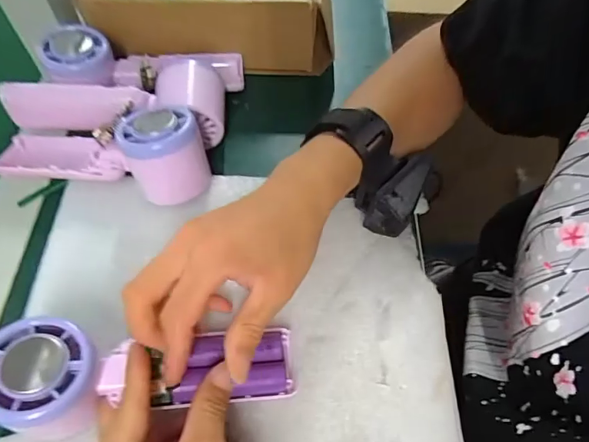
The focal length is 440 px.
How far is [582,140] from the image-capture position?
0.237 meters

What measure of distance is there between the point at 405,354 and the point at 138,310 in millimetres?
167

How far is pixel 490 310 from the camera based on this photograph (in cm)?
36.8

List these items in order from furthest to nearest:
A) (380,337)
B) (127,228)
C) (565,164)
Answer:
1. (127,228)
2. (380,337)
3. (565,164)

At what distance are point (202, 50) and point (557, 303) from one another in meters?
0.353

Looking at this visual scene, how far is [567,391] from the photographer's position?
24.1 cm

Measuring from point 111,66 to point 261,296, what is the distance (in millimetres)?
265

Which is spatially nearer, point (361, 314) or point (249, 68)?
point (361, 314)

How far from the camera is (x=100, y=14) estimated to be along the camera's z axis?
0.379 m

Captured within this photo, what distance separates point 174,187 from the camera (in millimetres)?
336

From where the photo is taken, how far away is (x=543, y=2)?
0.273 meters

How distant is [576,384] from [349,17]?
0.400m

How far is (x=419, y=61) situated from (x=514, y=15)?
0.083 m

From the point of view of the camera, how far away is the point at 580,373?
0.768 feet

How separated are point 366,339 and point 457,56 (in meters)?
0.216

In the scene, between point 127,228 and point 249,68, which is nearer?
point 127,228

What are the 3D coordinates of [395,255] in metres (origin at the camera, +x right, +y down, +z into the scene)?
(0.075, 0.026, 0.320)

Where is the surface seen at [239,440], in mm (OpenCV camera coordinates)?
(-33, 131, 254)

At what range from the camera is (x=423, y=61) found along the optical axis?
36.4 cm

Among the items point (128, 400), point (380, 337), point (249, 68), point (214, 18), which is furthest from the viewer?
point (249, 68)

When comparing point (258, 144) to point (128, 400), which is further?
point (258, 144)

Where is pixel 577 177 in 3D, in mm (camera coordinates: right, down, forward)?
(159, -24, 242)

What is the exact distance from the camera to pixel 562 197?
0.250 metres
